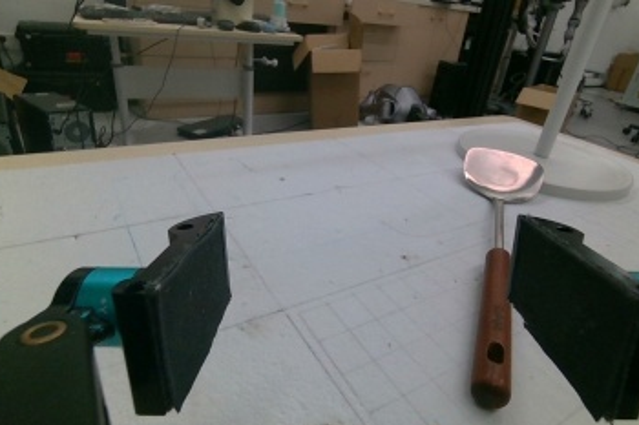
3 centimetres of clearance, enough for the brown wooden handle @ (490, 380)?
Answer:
yes
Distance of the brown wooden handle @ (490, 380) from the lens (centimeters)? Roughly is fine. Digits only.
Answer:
19
